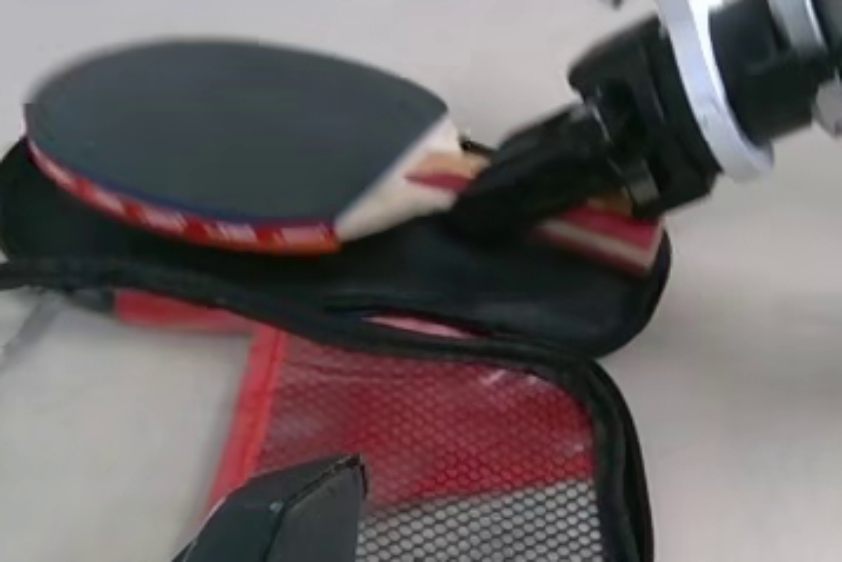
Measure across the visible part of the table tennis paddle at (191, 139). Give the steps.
True size ≈ 16.8 cm
Opposite edges: (27, 116), (470, 179)
Size in the image = √((470 − 27)² + (179 − 116)²) = 447 px
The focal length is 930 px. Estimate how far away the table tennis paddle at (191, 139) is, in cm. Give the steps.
Depth = focal length × true size / size in the image = 930 × 16.8 / 447 = 35.0 cm
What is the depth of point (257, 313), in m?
0.300
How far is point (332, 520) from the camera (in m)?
0.092
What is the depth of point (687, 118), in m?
0.297
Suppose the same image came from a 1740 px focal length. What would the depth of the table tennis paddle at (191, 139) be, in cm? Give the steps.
Depth = focal length × true size / size in the image = 1740 × 16.8 / 447 = 65.4 cm
